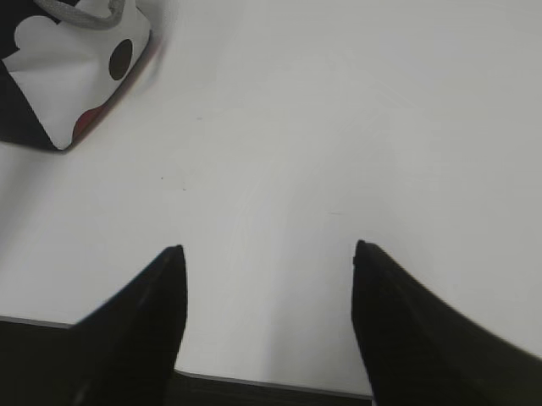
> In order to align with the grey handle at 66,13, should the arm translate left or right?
Hmm, left.
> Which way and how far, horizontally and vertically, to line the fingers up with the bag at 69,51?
Jog 184 mm left and 27 mm up.
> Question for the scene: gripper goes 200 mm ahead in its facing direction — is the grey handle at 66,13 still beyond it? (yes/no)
Yes.
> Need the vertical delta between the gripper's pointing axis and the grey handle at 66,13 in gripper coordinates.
Roughly 61 mm up.
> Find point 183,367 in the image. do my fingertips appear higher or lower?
The fingertips are higher in the image.
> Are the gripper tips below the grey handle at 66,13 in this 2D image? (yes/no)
Yes.
